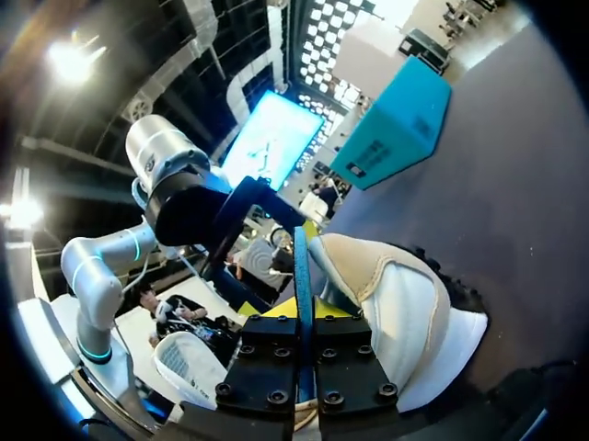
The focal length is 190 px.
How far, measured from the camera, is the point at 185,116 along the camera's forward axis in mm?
3749

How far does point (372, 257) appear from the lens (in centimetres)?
8.7

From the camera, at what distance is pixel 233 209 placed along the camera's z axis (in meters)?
0.18

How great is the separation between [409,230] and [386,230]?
0.220ft

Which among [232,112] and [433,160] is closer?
[433,160]

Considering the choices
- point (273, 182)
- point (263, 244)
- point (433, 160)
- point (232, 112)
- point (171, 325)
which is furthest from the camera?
point (232, 112)

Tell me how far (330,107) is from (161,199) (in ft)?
24.83

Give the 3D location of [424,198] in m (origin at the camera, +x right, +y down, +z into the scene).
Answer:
(0.170, -0.039, 0.243)

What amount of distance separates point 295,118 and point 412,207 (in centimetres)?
156.5

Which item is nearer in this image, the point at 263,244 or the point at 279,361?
the point at 279,361

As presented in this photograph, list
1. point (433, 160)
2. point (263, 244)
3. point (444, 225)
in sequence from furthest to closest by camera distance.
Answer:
point (263, 244) → point (433, 160) → point (444, 225)

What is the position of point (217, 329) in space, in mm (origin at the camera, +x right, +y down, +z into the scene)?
(-685, 791, 1214)

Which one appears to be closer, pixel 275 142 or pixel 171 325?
pixel 171 325

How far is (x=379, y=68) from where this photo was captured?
12.225 feet

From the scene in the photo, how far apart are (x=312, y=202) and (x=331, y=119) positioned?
5074 millimetres

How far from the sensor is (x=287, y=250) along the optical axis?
2950mm

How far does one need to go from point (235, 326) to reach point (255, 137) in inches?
125.26

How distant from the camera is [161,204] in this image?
0.12 metres

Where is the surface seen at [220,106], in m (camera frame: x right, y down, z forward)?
(-2.538, -3.509, 4.455)

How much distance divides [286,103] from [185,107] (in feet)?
13.50

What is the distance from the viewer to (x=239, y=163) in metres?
1.73

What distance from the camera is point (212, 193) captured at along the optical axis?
0.16m

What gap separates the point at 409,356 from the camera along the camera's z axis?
6.8 centimetres
